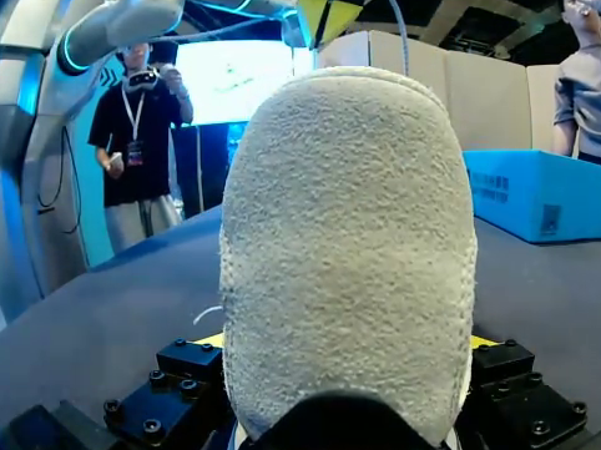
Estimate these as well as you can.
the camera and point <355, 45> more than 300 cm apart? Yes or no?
no
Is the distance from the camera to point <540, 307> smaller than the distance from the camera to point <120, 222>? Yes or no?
yes
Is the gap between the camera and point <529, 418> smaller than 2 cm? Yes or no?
no
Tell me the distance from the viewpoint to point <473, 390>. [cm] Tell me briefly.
About 5.7 cm from the camera.
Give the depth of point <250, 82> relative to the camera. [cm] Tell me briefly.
Depth: 164.4 cm.
